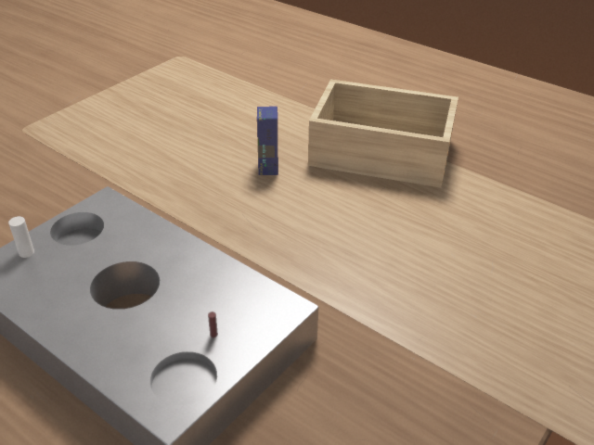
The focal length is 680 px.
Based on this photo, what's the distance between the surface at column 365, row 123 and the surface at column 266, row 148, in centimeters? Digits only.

12.8

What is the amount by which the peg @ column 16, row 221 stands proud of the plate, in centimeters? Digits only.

2.9

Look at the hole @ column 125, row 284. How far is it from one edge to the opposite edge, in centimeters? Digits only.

4.7

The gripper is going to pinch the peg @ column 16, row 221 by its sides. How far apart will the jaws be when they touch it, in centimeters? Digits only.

1.1

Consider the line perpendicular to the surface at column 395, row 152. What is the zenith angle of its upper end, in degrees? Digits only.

90

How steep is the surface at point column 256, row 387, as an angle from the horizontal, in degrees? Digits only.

90

